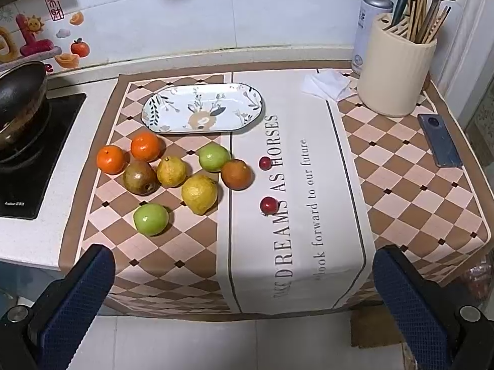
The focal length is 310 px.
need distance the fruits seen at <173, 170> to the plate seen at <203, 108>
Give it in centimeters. 21.1 centimeters
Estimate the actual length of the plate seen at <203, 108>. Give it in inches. 11.4 inches
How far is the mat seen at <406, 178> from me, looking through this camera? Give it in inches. 22.5 inches
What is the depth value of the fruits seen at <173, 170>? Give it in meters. 0.568 meters
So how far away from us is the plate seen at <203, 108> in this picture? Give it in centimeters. 72.1 centimeters
